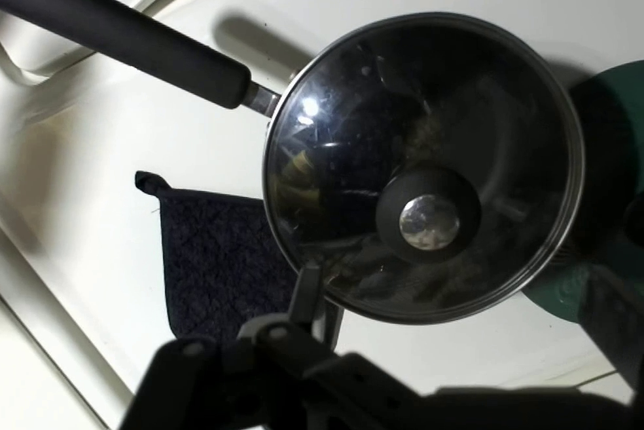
1. Looking at the picture, what's the actual width of the lid at (x=423, y=175)? Roughly is fine. Spell it out.
Eighteen centimetres.
2. Estimate the distance from the camera to the lid at (x=423, y=175). Roughly is fine. Spell it out.
Twenty-three centimetres.
